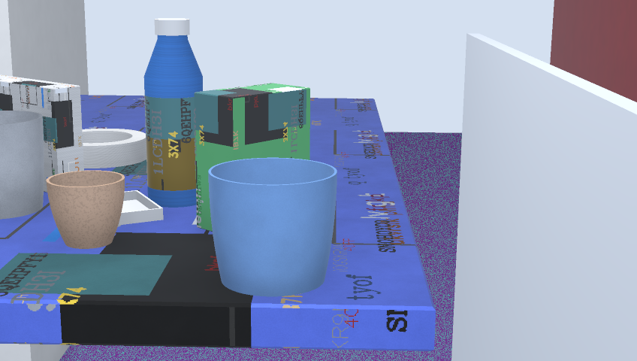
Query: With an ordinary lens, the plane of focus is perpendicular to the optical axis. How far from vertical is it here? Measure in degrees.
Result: roughly 13°
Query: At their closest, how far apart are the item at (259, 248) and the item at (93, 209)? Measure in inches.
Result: roughly 3.7 in
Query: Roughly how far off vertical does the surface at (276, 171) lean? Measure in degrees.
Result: roughly 1°
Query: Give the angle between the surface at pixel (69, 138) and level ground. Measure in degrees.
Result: roughly 90°
